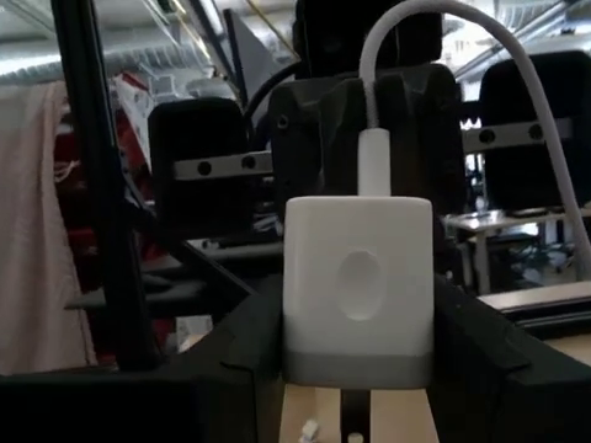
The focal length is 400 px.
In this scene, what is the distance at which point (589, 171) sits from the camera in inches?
6.23

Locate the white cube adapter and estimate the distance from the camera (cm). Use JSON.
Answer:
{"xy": [358, 289], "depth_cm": 8.4}

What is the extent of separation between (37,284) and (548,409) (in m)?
2.19

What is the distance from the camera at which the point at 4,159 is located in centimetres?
185.8

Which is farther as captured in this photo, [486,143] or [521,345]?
[486,143]

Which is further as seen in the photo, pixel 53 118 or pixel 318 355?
pixel 53 118

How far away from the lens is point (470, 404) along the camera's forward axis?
70 millimetres

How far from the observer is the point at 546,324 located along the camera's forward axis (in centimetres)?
51.4

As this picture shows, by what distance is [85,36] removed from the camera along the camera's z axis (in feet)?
1.35

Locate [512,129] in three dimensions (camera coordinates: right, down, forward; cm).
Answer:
(9.1, -3.9, 16.3)

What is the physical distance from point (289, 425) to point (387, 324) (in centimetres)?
37.0

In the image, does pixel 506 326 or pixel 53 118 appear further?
pixel 53 118

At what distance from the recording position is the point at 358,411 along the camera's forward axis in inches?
3.62

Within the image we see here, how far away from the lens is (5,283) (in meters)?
1.86

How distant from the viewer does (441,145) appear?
0.492 feet

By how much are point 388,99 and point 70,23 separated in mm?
426

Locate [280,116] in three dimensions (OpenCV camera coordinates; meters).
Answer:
(-0.006, -0.041, 0.158)

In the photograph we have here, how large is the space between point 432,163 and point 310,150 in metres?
0.05
